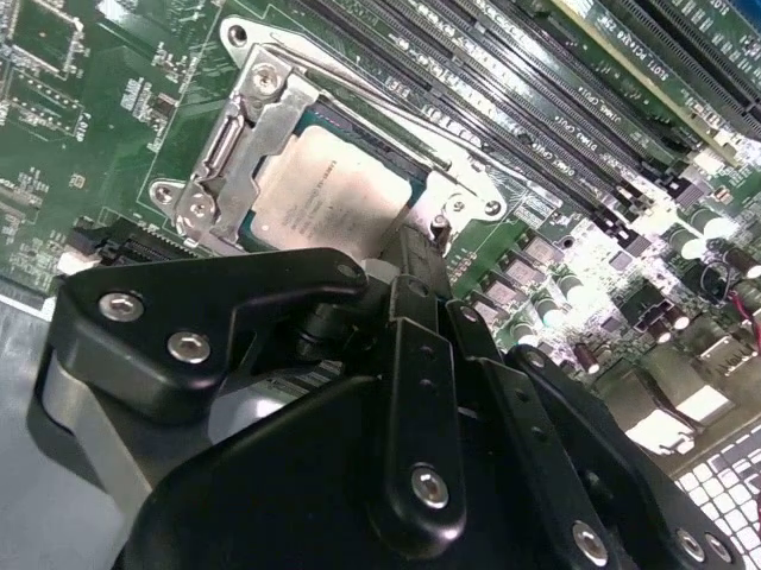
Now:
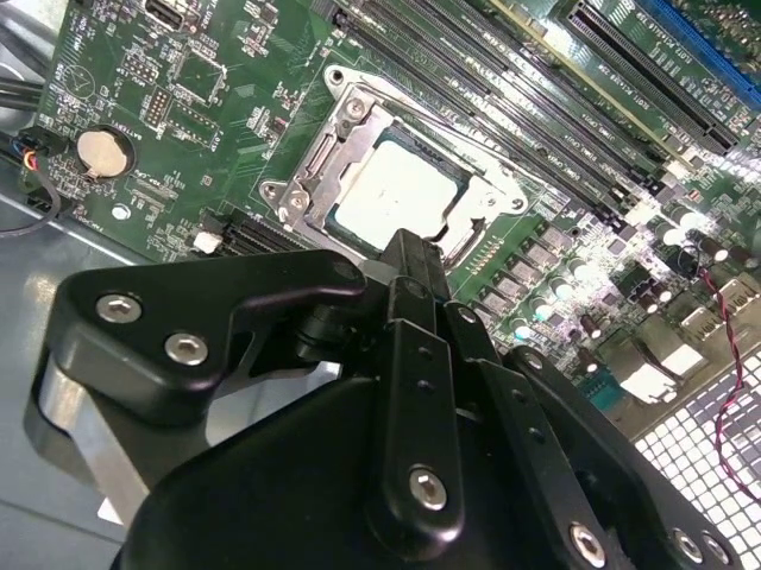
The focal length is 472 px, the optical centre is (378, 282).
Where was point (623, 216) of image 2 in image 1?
[631, 224]
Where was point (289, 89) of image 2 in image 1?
[174, 54]
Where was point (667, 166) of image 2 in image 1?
[694, 157]
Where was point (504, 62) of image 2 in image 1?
[471, 12]
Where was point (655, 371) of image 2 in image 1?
[667, 416]
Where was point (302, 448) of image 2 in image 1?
on the gripper
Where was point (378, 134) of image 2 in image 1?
[299, 116]
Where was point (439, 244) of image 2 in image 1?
hidden
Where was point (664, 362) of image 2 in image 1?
[678, 407]
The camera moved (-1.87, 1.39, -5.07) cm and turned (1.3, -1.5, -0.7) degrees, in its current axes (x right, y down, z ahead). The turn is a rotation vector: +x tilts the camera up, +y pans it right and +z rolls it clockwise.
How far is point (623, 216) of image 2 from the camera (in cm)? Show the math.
Same point in image 1: (631, 224)
Lens distortion: small
Without the rotation = (631, 224) rotated by (-1.3, 1.5, 0.7) degrees = (647, 237)
Disparity in x = 647 - 623 = 24 px
Pixels from centre = 647 - 378 = 269 px
Depth = (focal length × move right - pixels from centre × move ahead) / disparity = (472 × (-1.87) - 269 × (-5.07)) / 24 = (-882.64 - (-1363.83)) / 24 = 481.19 / 24 = 20.0 cm
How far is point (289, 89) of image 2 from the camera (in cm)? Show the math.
Same point in image 1: (174, 54)
Lens distortion: small
Without the rotation = (174, 54) rotated by (-1.3, 1.5, 0.7) degrees = (193, 67)
Disparity in x = 193 - 289 = -96 px
Pixels from centre = 193 - 378 = -185 px
Depth = (focal length × move right - pixels from centre × move ahead) / disparity = (472 × (-1.87) - (-185) × (-5.07)) / (-96) = (-882.64 - 937.95) / (-96) = -1820.59 / (-96) = 19.0 cm
